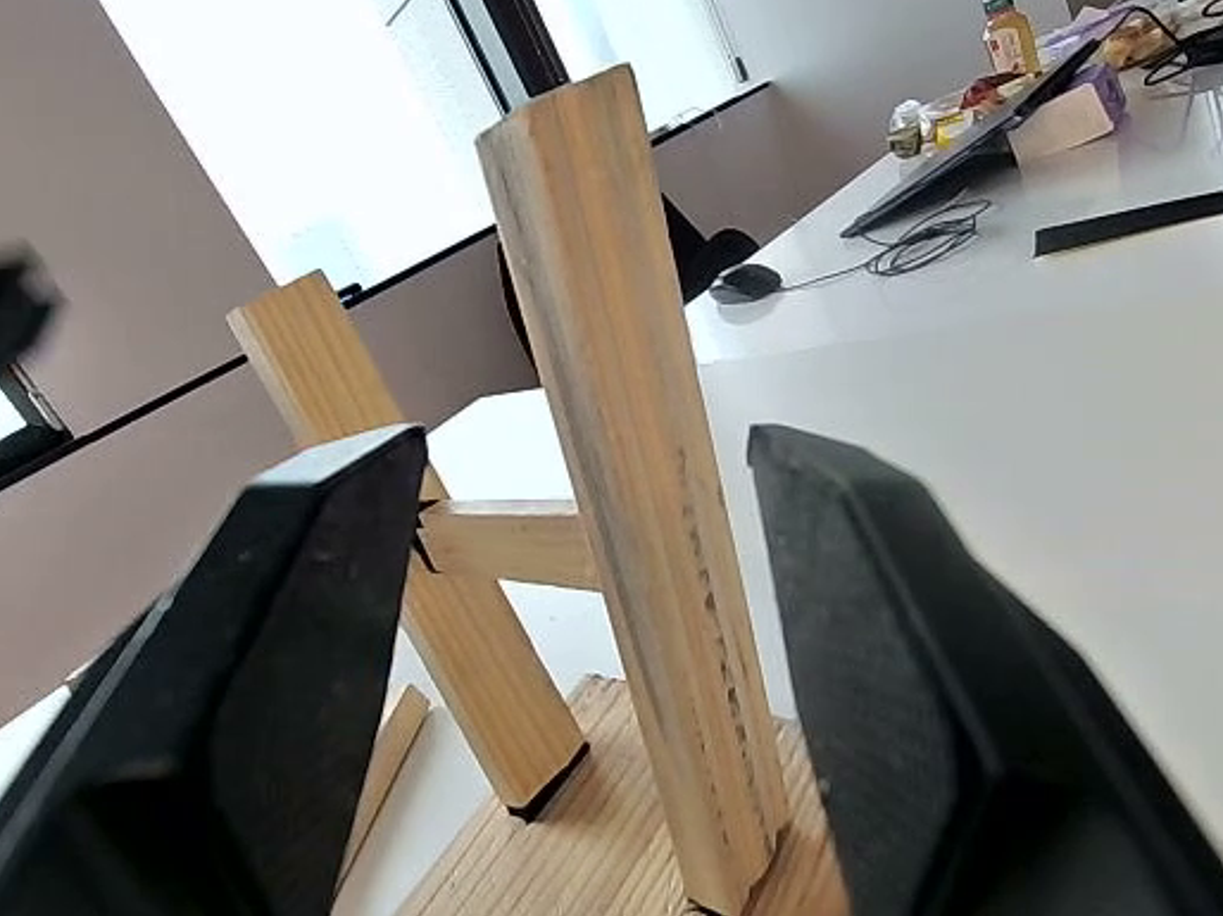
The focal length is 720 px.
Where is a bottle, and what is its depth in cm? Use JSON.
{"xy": [1010, 32], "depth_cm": 112.7}
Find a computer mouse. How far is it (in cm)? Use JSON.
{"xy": [750, 281], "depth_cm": 86.7}
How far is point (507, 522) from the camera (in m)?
0.22
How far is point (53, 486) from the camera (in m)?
1.28
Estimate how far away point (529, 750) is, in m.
0.27
